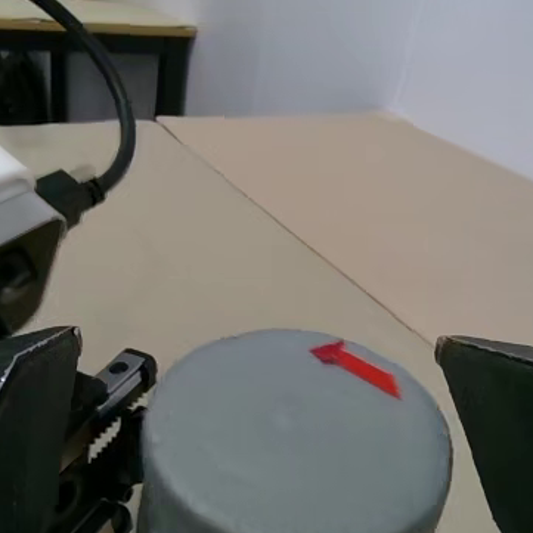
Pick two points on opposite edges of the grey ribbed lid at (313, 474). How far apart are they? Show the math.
True size ≈ 4.1 cm
Opposite edges: (142, 440), (444, 501)
Size in pixels = √((444 - 142)² + (501 - 440)²) = 308 px
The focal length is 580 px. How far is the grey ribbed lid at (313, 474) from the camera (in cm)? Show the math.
Distance = focal length · true size / size in pixels = 580 · 4.1 / 308 = 7.7 cm
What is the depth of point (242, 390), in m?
0.086
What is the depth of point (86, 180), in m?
0.163
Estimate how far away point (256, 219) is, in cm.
51.6
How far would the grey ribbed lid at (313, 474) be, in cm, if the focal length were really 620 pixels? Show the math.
Distance = focal length · true size / size in pixels = 620 · 4.1 / 308 = 8.3 cm
